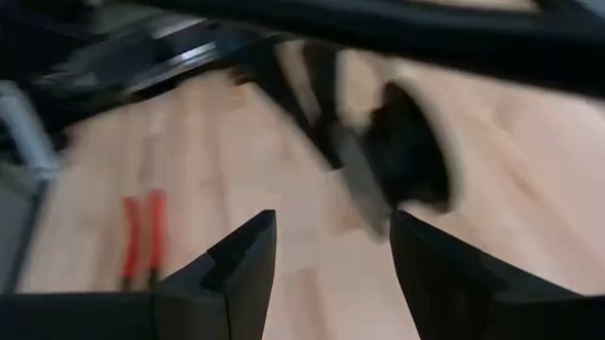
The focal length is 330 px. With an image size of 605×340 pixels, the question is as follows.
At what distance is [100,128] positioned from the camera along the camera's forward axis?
536 millimetres

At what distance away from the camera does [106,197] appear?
1.459 feet

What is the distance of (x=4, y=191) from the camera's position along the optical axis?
51.2 cm

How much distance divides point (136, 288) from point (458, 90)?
1.389 feet

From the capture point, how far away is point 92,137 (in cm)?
52.9

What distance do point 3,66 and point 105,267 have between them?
337 mm

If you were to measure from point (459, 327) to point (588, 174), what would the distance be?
0.33 metres

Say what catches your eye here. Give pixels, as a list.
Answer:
- reel [413, 155]

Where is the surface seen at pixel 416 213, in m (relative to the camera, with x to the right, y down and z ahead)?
(0.111, 0.042, 0.320)

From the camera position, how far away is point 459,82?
39.3 cm

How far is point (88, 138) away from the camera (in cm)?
53.0

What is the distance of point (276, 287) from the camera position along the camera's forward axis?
1.043 feet

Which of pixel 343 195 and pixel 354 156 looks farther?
pixel 343 195

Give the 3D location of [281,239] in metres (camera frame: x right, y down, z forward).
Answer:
(-0.021, 0.072, 0.343)

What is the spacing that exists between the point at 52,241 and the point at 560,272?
554 mm

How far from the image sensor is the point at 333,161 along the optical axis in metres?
0.17

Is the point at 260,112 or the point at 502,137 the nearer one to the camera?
the point at 502,137

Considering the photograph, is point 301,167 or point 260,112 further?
point 260,112
